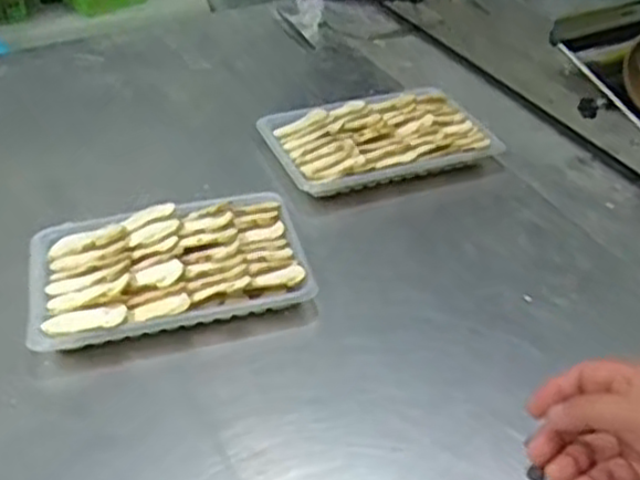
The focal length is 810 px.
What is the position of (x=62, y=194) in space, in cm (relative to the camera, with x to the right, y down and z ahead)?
(-24.2, -4.3, 77.7)

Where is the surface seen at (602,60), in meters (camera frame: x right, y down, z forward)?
(0.285, -0.181, 0.803)

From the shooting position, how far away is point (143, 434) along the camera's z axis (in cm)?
53.6

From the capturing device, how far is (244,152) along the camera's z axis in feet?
2.600

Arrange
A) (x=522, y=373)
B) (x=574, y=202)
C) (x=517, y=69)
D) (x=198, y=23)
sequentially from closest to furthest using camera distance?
(x=522, y=373)
(x=574, y=202)
(x=517, y=69)
(x=198, y=23)

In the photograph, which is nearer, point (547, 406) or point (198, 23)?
point (547, 406)

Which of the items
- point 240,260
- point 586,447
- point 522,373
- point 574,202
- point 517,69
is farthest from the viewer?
point 517,69

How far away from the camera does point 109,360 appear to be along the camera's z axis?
59.1 centimetres

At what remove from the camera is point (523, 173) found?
76.5 centimetres

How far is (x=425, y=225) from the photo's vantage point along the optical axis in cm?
69.1

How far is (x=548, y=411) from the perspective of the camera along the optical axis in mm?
497

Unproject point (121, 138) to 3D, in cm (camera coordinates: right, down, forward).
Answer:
(-20.0, -10.2, 82.8)

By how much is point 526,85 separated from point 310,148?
0.275m

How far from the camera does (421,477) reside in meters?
0.502

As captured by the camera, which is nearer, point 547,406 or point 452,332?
point 547,406

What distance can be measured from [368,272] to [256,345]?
112 millimetres

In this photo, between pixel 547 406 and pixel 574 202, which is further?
pixel 574 202

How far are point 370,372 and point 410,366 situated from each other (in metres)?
0.029

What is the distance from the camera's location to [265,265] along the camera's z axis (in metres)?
0.628

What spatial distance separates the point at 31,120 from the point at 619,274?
1.957 feet

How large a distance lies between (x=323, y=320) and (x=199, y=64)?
0.481 m

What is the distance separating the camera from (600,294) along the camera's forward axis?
24.92 inches

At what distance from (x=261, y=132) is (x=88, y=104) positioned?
20.4 cm
